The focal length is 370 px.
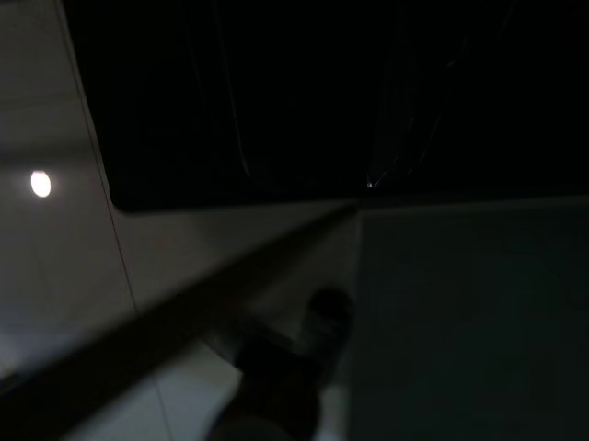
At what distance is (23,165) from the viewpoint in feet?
2.74

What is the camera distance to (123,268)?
0.81 metres

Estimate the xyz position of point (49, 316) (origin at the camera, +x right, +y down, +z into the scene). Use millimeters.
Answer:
(-619, 227, 911)

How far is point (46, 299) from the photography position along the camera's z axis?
89.8cm

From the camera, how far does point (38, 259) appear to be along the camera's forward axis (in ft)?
2.86

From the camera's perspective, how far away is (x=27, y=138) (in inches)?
32.42

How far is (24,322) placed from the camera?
941 millimetres

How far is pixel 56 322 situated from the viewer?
0.91 metres

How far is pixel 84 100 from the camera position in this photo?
2.461 ft

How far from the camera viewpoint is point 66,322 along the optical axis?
0.90 m
